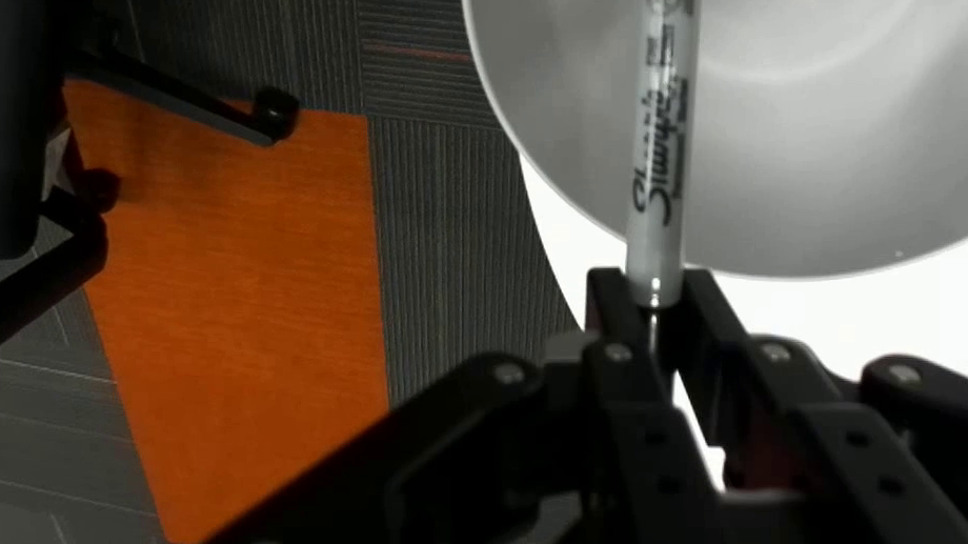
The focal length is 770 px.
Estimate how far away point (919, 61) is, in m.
0.24
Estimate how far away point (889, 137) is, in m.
0.25
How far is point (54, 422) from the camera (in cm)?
168.2
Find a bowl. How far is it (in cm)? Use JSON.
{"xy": [882, 210], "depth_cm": 23.3}
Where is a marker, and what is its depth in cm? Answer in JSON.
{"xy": [662, 84], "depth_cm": 15.0}
